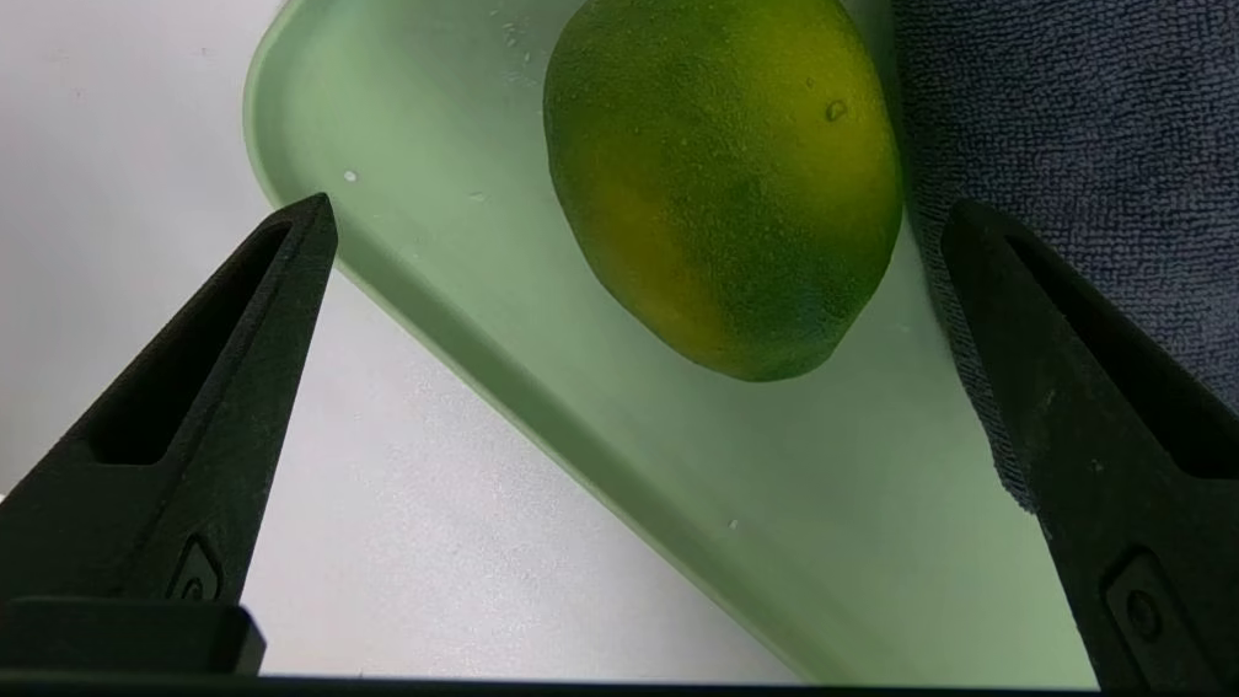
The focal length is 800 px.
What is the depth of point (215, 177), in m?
0.21
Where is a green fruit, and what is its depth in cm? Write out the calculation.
Location: (720, 156)
Opposite edges: (561, 203), (886, 113)
Span in pixels = sqrt((886 - 561)^2 + (203 - 113)^2) = 337 px
True span: about 5.7 cm
Depth = focal length * true span / span in pixels = 800 * 5.7 / 337 = 13.5 cm
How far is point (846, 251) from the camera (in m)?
0.13
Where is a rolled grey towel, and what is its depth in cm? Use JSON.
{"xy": [1114, 107], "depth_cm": 13.3}
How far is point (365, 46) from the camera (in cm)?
19.4
